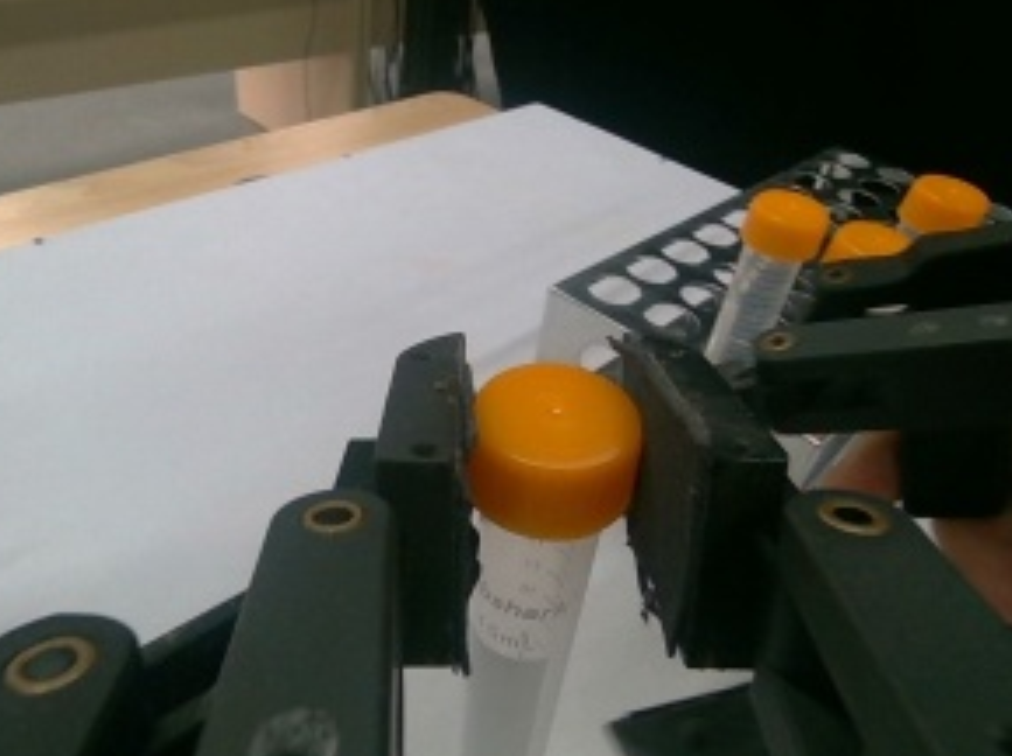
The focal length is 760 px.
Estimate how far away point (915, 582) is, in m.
0.062
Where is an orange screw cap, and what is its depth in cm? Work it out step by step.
Location: (789, 222)
Edges: (747, 212), (823, 237)
Apparent size = √((823 − 747)² + (237 − 212)²) = 80 px
Real size ≈ 2.1 cm
Depth = focal length × real size ÷ apparent size = 760 × 2.1 ÷ 80 = 19.9 cm
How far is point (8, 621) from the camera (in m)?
0.227
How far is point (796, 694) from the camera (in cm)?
7.5
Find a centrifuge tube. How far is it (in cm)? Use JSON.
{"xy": [551, 467], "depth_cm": 9.0}
